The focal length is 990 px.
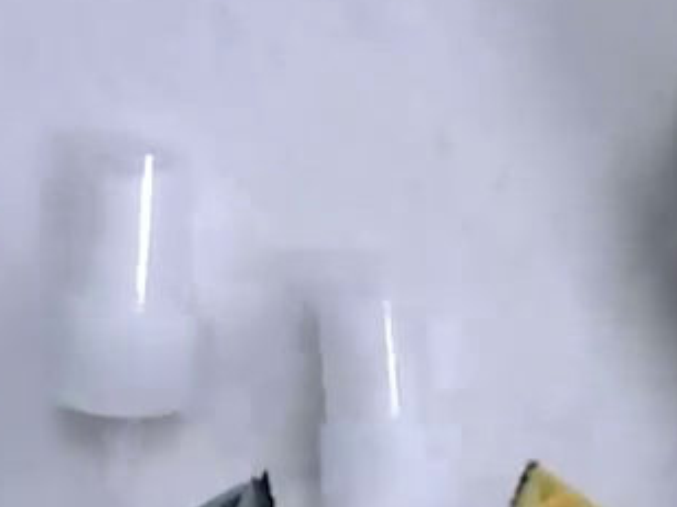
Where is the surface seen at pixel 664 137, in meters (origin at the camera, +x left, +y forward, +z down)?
(-0.055, 0.170, -0.020)

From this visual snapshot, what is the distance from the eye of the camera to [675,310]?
0.17 metres

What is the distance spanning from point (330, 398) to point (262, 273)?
2.6 centimetres

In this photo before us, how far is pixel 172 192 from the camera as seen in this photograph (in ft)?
0.59

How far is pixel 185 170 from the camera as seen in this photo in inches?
7.05

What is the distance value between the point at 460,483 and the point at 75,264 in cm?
8.1

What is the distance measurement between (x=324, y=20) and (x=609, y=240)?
0.06m

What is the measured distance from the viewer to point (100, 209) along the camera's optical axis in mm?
180

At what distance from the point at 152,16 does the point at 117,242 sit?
0.129ft

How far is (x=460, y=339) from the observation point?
6.98 inches

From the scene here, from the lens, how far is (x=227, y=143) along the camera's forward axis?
179 millimetres

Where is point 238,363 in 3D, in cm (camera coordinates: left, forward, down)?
(1.8, 18.2, 2.0)

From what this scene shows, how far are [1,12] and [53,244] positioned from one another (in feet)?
0.13

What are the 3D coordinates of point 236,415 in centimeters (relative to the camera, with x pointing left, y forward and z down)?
(1.9, 18.3, 3.0)

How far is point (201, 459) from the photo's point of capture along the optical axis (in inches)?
7.31

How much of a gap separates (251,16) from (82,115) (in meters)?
0.03

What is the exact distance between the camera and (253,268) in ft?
0.59

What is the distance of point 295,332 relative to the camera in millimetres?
180
